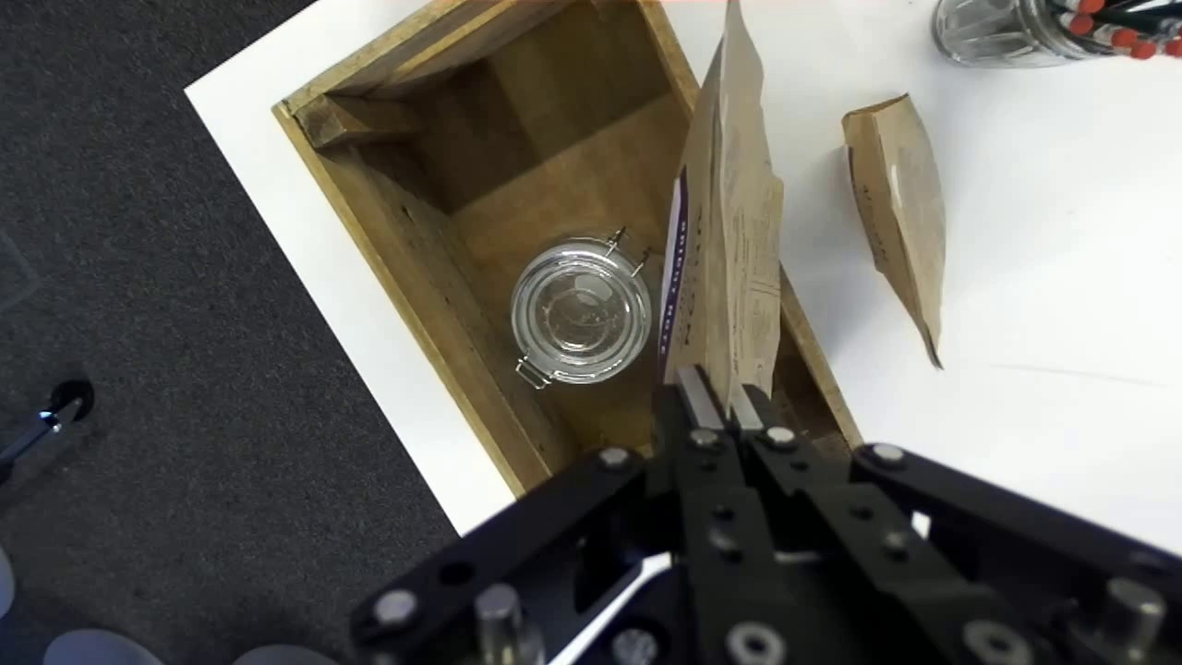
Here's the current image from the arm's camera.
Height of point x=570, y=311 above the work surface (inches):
4.0
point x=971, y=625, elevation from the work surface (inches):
17.2
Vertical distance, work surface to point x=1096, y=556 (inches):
16.4
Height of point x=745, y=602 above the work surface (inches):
17.1
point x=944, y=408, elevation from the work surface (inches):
0.0
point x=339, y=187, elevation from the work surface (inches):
5.4
